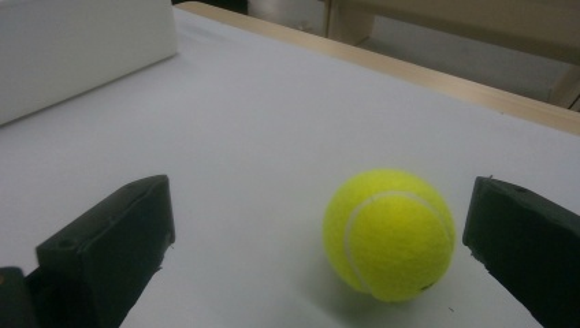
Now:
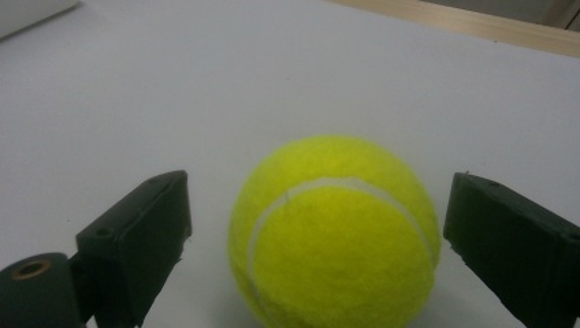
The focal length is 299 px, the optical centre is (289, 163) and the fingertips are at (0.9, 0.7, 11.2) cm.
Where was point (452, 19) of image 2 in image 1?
[468, 91]
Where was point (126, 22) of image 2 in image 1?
[211, 71]
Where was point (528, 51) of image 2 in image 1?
[528, 123]
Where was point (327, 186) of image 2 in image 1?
[395, 195]
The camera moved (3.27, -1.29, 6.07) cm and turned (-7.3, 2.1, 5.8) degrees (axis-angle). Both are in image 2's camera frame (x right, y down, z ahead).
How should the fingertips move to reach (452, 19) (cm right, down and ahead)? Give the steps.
Match in image 1: (468, 91)
Lens distortion: small
Corrected for the turn = (468, 91) rotated by (7.3, -2.1, -5.8) degrees = (451, 33)
Parallax in y = 33 - 19 = 14 px
Pixels from centre = 33 - 163 = -130 px
Depth = (focal length * move down - pixels from centre * move ahead) / parallax = (299 * (-1.29) - (-130) * 6.07) / 14 = (-385.71 - (-789.1)) / 14 = 403.39 / 14 = 28.8 cm
Right of the camera ≈ 15.9 cm
Down from the camera ≈ -14.1 cm
From the fingertips = (right, down, depth) - fingertips = (15.9, -14.1, 28.8) - (0.9, 0.7, 11.2) = (15.0, -14.8, 17.6) cm
Between the fingers? no
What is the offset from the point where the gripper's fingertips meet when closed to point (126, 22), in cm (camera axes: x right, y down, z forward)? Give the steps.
Match in image 1: (211, 71)
Lens distortion: small
Corrected for the turn = (211, 71) rotated by (7.3, -2.1, -5.8) degrees = (184, 36)
Parallax in x = 184 - 126 = 58 px
Pixels from centre = 184 - 289 = -105 px
Depth = (focal length * move right - pixels from centre * move ahead) / parallax = (299 * 3.27 - (-105) * 6.07) / 58 = (977.73 - (-637.35)) / 58 = 1615.08 / 58 = 27.8 cm
Right of the camera ≈ -15.3 cm
Down from the camera ≈ -13.4 cm
From the fingertips = (right, down, depth) - fingertips = (-15.3, -13.4, 27.8) - (0.9, 0.7, 11.2) = (-16.2, -14.1, 16.6) cm
Between the fingers? no
